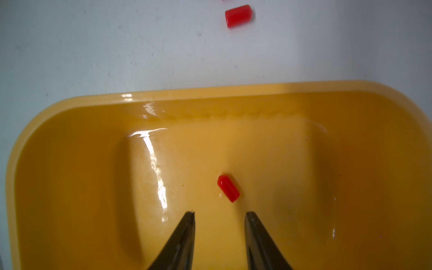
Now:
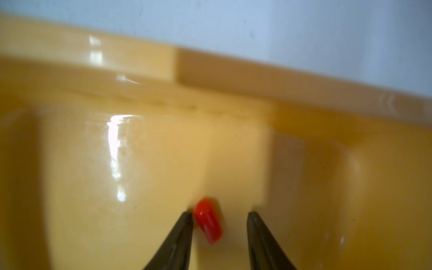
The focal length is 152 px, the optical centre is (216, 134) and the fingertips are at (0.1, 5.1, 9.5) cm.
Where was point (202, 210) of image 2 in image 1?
[223, 181]
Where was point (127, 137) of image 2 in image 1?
[174, 141]
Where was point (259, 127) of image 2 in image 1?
[251, 119]
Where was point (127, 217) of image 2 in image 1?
[179, 193]
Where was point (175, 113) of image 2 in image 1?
[198, 121]
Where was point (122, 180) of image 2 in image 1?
[173, 169]
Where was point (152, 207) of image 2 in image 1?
[192, 184]
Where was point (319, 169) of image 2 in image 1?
[302, 141]
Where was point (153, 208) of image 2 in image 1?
[193, 184]
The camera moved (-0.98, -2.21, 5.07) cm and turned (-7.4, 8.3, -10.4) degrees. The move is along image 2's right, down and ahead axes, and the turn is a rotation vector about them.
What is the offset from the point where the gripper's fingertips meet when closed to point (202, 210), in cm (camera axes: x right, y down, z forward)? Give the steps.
In image 1: (223, 181)
Lens distortion: small
With the camera's turn undone = (223, 181) rotated by (7.4, -8.3, 10.4) degrees = (194, 159)
Disparity in y = 159 - 210 = -51 px
Pixels from centre = 159 - 134 = 25 px
Depth = (focal length * move down - pixels from centre * move ahead) / disparity = (152 * (-2.21) - 25 * 5.07) / (-51) = (-335.92 - 126.75) / (-51) = -462.67 / (-51) = 9.1 cm
Right of the camera ≈ -0.8 cm
Down from the camera ≈ 4.3 cm
From the fingertips = (right, down, depth) - fingertips = (-0.8, 4.3, 9.1) - (0.1, 5.1, 9.5) = (-0.9, -0.8, -0.4) cm
Between the fingers? yes
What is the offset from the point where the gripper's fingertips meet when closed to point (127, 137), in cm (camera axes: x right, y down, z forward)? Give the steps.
In image 1: (174, 141)
Lens distortion: small
With the camera's turn undone = (174, 141) rotated by (7.4, -8.3, 10.4) degrees = (150, 111)
Disparity in y = 111 - 137 = -26 px
Pixels from centre = 111 - 134 = -23 px
Depth = (focal length * move down - pixels from centre * move ahead) / disparity = (152 * (-2.21) - (-23) * 5.07) / (-26) = (-335.92 - (-116.61)) / (-26) = -219.31 / (-26) = 8.4 cm
Right of the camera = (x - centre x) * depth / focal length = (127 - 216) * 8.4 / 152 = -4.9 cm
Down from the camera = (y - centre y) * depth / focal length = (137 - 134) * 8.4 / 152 = 0.2 cm
From the fingertips = (right, down, depth) - fingertips = (-4.9, 0.2, 8.4) - (0.1, 5.1, 9.5) = (-5.0, -4.9, -1.1) cm
Between the fingers? no
